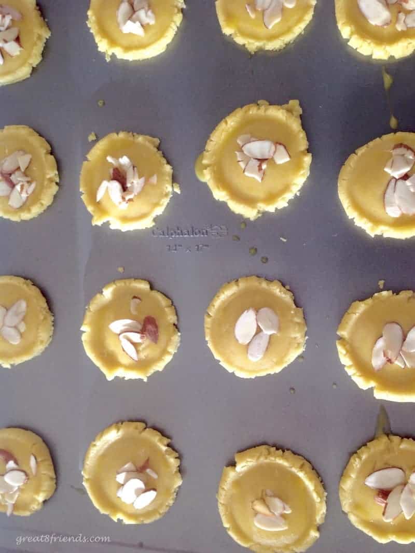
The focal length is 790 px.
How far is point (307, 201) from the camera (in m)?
0.404
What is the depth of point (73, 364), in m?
0.426
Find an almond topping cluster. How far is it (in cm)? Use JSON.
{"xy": [123, 182], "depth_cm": 41.4}
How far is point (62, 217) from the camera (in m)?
0.430
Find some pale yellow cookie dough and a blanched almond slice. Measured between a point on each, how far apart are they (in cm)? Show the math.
Pale yellow cookie dough: pixel (275, 174), depth: about 40.2 cm
Blanched almond slice: pixel (392, 340), depth: about 38.8 cm
Gap across the image: about 10.1 cm
Depth gap = 40.2 - 38.8 = 1.4 cm
Straight-line distance = sqrt(gap across the image^2 + depth gap^2) = sqrt(10.1^2 + 1.4^2) = 10.2 cm
